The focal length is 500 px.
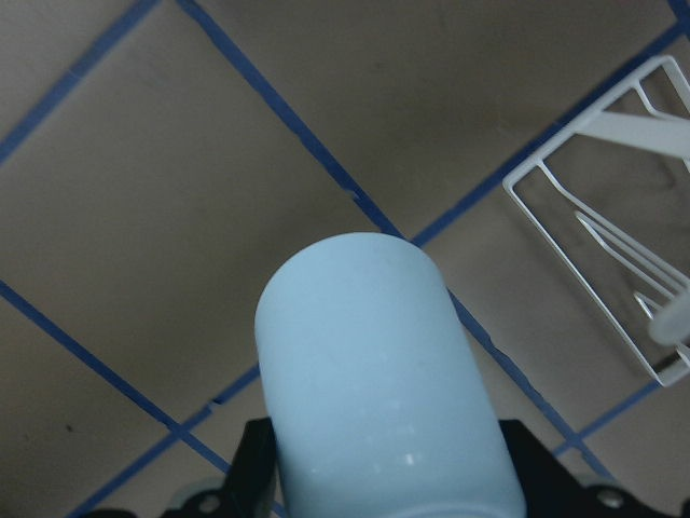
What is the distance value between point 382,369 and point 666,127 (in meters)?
0.225

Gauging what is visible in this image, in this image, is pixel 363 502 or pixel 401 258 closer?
pixel 363 502

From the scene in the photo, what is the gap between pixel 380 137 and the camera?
344 millimetres

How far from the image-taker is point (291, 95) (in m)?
0.332

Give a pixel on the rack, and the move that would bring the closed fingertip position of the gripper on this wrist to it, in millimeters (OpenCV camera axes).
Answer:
[602, 220], offset (176, -86, 208)

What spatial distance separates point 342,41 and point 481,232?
0.165 metres

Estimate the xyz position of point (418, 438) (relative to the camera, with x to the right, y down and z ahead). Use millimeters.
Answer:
(17, 42, 116)

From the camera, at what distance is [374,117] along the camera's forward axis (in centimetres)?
33.9

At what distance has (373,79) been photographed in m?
0.331

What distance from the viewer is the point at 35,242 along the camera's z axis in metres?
0.356

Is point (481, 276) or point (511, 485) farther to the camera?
point (481, 276)

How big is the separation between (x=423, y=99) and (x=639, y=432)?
346 mm

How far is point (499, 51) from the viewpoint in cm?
32.9

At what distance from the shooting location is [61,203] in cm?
34.8

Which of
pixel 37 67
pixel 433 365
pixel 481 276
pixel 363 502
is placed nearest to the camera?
pixel 363 502

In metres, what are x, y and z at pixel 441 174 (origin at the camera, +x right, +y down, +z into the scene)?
(0.067, -0.060, 0.354)

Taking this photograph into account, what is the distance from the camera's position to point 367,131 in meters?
0.342

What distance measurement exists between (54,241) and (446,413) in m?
0.334
